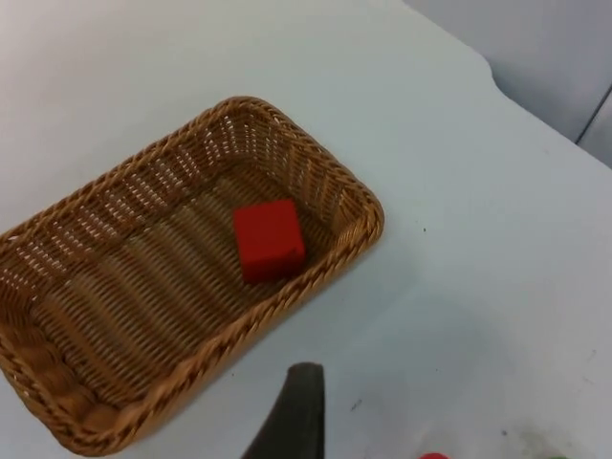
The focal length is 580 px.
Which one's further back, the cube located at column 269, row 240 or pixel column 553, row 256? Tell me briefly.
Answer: Probably pixel column 553, row 256.
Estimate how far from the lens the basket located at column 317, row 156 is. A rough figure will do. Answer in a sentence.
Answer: It's roughly 51 cm from the lens.
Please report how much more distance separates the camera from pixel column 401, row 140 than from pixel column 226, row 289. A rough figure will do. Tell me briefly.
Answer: By about 11 cm.
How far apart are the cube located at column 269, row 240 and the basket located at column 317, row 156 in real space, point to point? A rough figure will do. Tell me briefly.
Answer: approx 10 cm
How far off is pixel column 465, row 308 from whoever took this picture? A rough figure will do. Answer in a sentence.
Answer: That's 51 cm.
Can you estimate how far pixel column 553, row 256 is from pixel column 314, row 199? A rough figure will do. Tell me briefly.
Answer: Around 22 cm.
